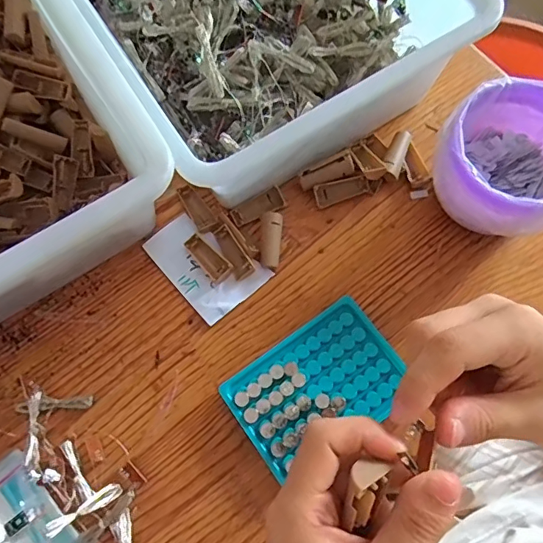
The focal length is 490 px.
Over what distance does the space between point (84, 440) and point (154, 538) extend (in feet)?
0.305

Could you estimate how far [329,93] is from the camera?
0.453 meters

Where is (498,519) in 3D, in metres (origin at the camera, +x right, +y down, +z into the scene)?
(0.174, 0.190, 0.371)

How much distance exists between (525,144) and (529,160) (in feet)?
0.054

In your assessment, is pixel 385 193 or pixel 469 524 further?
pixel 385 193

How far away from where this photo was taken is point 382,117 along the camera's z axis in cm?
47.1

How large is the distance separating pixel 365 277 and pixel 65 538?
317 millimetres

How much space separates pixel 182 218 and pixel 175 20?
0.568 ft

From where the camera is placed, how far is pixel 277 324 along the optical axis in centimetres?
41.9

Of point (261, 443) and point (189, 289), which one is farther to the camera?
point (189, 289)

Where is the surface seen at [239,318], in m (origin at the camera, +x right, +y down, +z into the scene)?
(-0.028, 0.041, 0.418)

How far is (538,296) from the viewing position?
1.377 feet

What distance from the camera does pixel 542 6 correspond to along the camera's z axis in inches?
51.50

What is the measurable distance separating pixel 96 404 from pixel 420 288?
29.1 cm

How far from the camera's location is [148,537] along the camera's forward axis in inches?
14.50

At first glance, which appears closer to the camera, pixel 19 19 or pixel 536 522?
pixel 536 522

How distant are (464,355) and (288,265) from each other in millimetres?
247

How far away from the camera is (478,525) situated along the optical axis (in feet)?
1.222

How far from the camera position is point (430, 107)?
0.474m

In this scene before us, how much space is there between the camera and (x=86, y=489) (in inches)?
14.69

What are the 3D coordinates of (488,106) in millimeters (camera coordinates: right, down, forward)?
(180, -137, 402)
